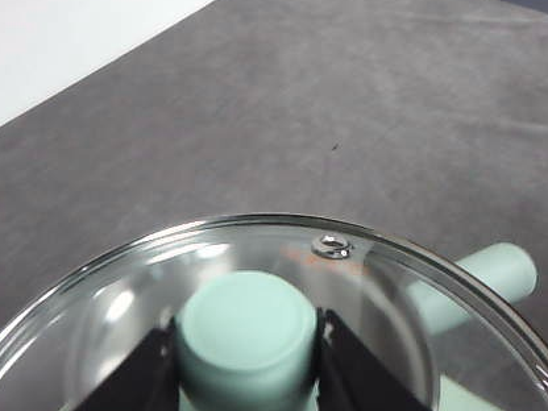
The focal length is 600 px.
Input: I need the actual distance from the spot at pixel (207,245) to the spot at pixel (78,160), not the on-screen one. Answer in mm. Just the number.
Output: 391
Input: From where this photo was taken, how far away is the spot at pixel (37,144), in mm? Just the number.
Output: 568
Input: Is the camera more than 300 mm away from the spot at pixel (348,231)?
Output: no
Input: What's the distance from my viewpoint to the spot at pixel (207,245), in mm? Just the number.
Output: 200
